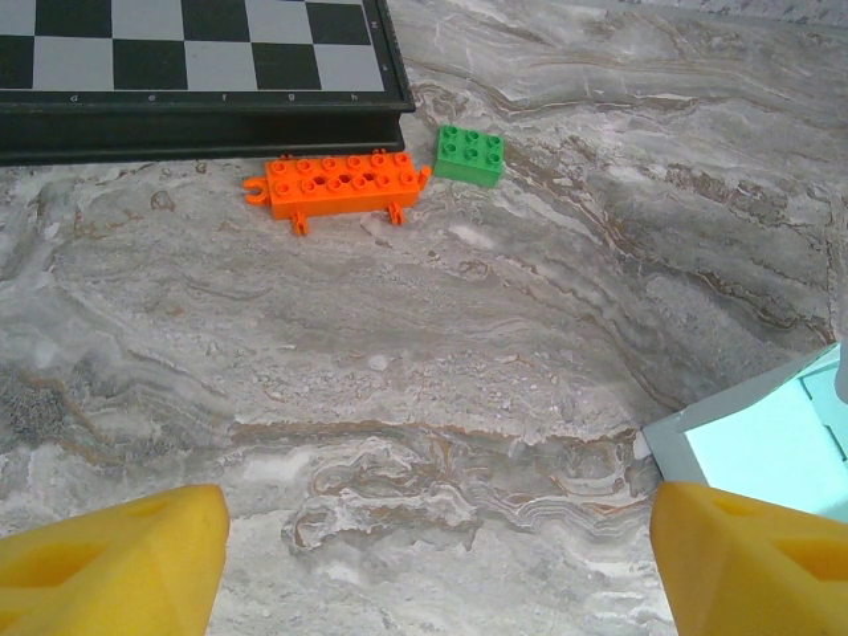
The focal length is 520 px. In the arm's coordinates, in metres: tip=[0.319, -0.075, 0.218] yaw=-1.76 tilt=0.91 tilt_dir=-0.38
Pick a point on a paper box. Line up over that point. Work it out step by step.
Paper box: pixel (755, 444)
Where the gripper would land: (348, 547)
Error right in the image ≈ 0.269 m
Error up in the image ≈ 0.066 m
Image right, in the arm's axes = (cos(yaw), sin(yaw)) = (cos(-1.76), sin(-1.76)) = (-0.188, -0.982)
Image up, in the arm's axes = (-sin(yaw), cos(yaw)) = (0.982, -0.188)
Move = error right × image right + error up × image up = 0.269 × (-0.188, -0.982) + 0.066 × (0.982, -0.188) = (0.014, -0.277) m
New position = tip + move = (0.319, -0.075) + (0.014, -0.277) = (0.333, -0.352) m
Length of the move = √(0.014² + (-0.277)²) = 0.277 m
Lined up before the move (within 0.02 m)? 0.277 ≥ 0.02, so no
